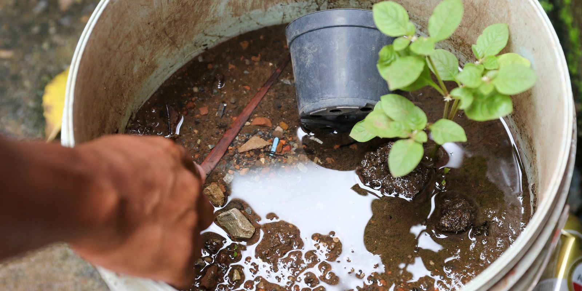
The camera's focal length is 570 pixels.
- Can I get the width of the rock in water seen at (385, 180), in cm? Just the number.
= 5
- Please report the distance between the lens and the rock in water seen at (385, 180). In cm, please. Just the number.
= 39
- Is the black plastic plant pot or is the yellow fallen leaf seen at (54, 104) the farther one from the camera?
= yellow fallen leaf
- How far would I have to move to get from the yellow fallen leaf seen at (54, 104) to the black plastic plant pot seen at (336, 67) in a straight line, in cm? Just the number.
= 26
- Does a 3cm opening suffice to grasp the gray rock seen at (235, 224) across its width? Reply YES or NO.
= YES
